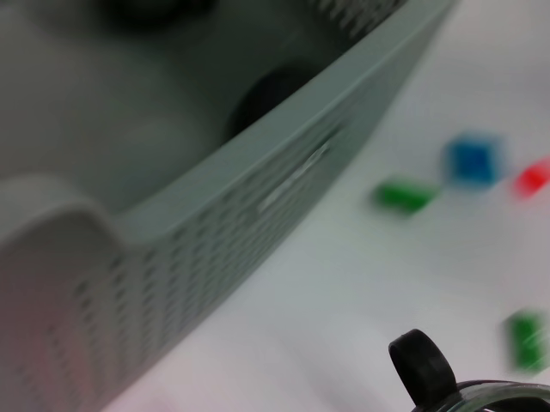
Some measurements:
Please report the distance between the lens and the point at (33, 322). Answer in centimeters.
Roughly 11.5 centimeters.
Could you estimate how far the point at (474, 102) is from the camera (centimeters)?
Looks like 39.5 centimeters.
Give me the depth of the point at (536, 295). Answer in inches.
Estimated at 12.8 inches.
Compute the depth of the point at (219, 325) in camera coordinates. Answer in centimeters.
Around 27.8 centimeters.
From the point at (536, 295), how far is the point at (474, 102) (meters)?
Roughly 0.151 meters in a straight line.
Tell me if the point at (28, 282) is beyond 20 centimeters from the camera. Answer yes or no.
no
